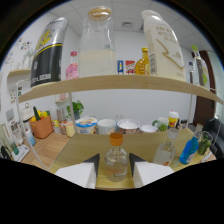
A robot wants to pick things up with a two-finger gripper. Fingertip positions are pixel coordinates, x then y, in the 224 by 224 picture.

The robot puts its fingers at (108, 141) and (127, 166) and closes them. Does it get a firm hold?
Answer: Yes

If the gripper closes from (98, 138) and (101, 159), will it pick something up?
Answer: No

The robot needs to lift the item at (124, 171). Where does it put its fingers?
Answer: [[97, 153], [135, 152]]

